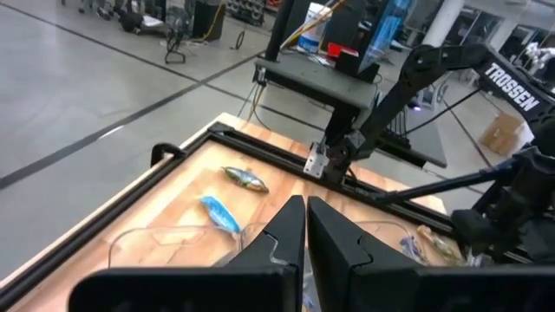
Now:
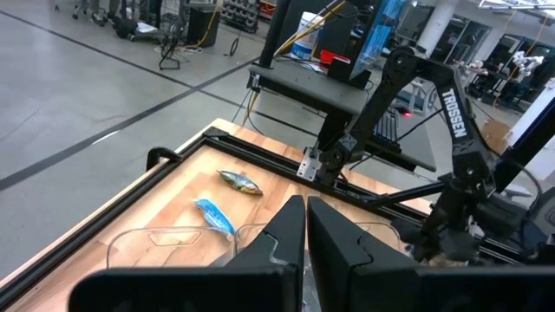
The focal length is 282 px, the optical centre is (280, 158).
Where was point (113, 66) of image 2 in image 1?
[118, 60]
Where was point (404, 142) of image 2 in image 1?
[412, 137]
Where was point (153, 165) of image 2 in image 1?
[158, 160]
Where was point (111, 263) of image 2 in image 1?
[113, 263]
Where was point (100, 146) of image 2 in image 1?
[105, 141]
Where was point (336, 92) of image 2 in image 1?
[343, 86]
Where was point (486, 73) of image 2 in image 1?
hidden
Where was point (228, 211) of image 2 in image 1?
[233, 209]
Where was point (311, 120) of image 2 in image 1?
[318, 115]
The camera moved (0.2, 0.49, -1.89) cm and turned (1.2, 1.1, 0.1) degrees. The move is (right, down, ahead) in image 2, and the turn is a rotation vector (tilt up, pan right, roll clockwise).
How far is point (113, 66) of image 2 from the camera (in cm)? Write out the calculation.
In image 1: (118, 60)
Lens distortion: small
Without the rotation = (118, 60) rotated by (-1.2, -1.1, -0.1) degrees = (112, 66)
Shift in x = 112 - 113 = -1 px, too small to triangulate
Depth ≈ 300.0 cm
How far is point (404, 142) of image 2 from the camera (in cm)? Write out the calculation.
In image 1: (412, 137)
Lens distortion: small
Without the rotation = (412, 137) rotated by (-1.2, -1.1, -0.1) degrees = (405, 143)
Shift in x = 405 - 404 = 1 px, too small to triangulate
Depth ≈ 106.1 cm
